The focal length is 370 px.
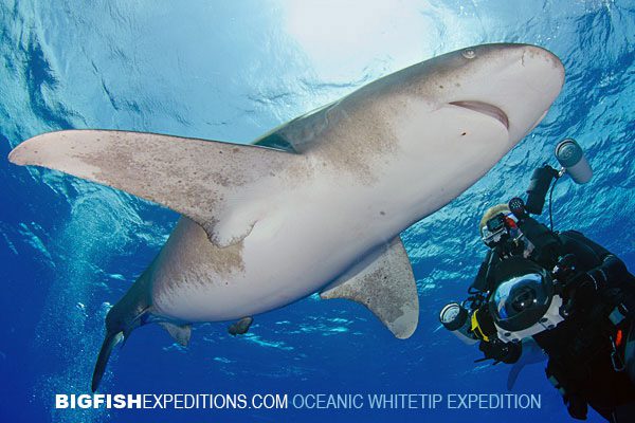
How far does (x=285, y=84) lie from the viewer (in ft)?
33.1

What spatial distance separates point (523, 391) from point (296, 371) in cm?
2664

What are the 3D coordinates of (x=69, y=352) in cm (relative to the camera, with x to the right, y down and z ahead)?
(-1941, 1105, 2914)

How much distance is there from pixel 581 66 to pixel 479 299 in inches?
397

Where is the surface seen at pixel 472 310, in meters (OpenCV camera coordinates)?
(1.80, 1.15, 4.32)

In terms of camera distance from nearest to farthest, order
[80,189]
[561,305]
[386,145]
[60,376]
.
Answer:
[386,145] → [561,305] → [80,189] → [60,376]

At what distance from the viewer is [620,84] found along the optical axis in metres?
11.3

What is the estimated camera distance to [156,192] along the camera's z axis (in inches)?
112

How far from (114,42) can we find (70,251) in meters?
12.2

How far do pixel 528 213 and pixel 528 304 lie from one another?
1312 mm

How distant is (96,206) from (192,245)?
1331 centimetres

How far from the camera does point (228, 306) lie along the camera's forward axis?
4219 millimetres

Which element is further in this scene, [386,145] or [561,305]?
[561,305]

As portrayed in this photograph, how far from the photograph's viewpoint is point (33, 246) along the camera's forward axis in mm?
18156

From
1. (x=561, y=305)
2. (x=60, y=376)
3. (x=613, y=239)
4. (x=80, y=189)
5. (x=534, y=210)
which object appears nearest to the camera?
(x=561, y=305)

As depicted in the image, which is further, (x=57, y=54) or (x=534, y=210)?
(x=57, y=54)

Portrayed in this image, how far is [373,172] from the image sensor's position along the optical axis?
2.80 meters

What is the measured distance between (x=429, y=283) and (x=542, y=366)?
2010 cm

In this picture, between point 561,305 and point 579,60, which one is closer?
point 561,305

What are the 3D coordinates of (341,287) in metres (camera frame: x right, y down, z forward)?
(0.31, 0.97, 4.79)

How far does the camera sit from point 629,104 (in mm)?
11844

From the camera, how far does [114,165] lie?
2.61 meters

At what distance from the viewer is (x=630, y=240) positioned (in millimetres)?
19188
